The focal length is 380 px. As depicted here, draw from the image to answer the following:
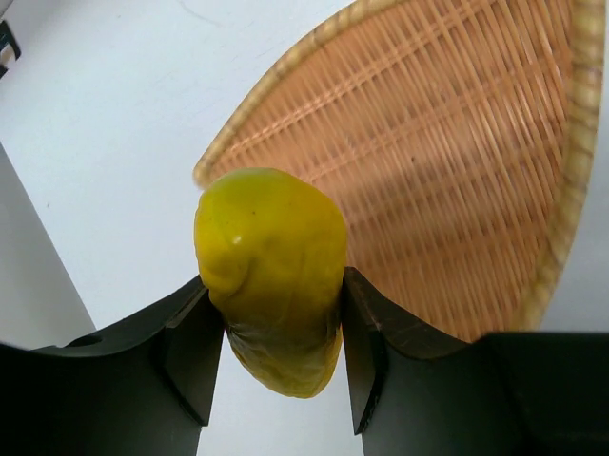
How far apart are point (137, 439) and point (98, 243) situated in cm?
37.7

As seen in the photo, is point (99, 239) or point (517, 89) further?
point (99, 239)

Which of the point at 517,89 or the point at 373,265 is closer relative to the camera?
the point at 517,89

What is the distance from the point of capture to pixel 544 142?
17.2 centimetres

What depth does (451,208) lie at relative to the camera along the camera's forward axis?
20.9cm

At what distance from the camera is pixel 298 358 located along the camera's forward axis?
0.432 ft

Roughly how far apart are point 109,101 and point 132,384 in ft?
1.070

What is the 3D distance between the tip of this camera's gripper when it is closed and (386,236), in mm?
103

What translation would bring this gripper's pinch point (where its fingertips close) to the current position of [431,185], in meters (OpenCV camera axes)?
(0.081, -0.043, 0.062)

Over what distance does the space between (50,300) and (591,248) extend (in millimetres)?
563

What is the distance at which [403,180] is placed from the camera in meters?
0.217

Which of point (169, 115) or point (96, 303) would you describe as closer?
point (169, 115)

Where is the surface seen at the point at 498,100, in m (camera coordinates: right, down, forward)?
(0.097, -0.064, 0.179)

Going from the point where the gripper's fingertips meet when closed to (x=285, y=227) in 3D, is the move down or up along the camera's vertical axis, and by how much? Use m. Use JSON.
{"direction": "up", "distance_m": 0.018}

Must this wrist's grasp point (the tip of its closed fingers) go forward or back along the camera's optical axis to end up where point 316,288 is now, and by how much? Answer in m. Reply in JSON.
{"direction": "back", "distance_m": 0.036}

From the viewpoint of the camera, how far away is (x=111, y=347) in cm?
6.9

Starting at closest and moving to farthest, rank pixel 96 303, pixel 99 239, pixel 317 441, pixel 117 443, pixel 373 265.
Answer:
pixel 117 443, pixel 373 265, pixel 317 441, pixel 99 239, pixel 96 303

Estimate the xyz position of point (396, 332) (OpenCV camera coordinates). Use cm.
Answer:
(2.1, 2.2, 8.1)

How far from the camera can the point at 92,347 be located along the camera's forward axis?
0.069m

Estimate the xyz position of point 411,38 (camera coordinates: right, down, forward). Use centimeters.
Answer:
(5.8, -9.9, 18.9)

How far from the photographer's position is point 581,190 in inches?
6.48

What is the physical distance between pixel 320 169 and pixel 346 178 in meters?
0.019

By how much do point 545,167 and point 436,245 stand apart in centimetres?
6.9

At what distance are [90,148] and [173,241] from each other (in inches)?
4.85

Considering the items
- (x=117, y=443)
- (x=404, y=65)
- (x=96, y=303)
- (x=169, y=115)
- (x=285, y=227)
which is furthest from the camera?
(x=96, y=303)

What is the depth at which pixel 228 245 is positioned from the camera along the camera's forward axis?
0.323ft

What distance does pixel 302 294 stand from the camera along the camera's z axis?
0.365 ft
